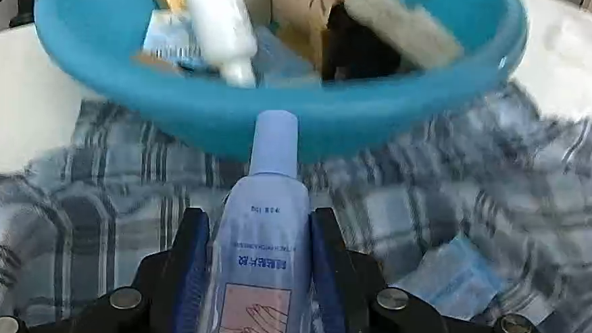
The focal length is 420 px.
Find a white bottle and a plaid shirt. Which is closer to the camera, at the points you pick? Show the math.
White bottle: at (223, 29), depth: about 26.8 cm
Plaid shirt: at (580, 224), depth: about 21.2 cm
Depths: 21.2 < 26.8
Answer: plaid shirt
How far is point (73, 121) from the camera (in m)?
0.29
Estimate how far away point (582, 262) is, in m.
0.19
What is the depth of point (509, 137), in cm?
27.0
